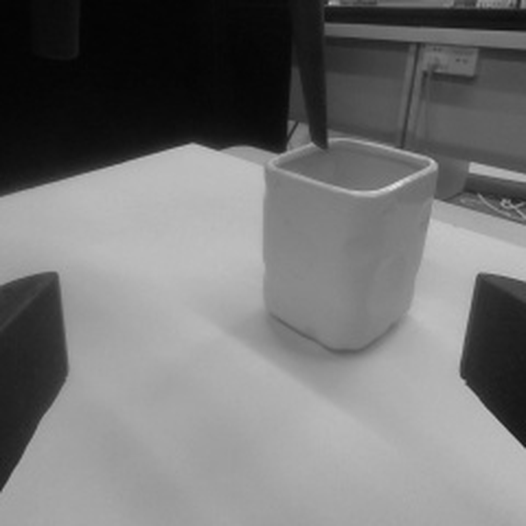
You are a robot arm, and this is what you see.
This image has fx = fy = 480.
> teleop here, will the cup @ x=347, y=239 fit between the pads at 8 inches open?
yes
